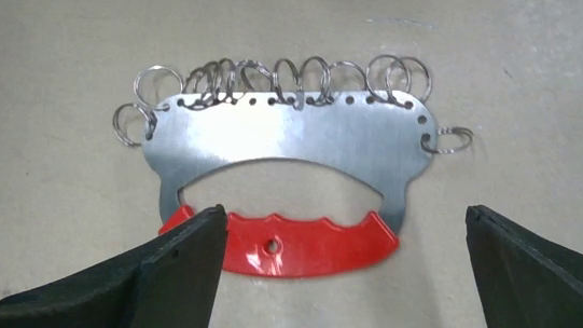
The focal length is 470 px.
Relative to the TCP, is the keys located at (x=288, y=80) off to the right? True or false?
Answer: false
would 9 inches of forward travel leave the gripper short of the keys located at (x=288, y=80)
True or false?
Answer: false
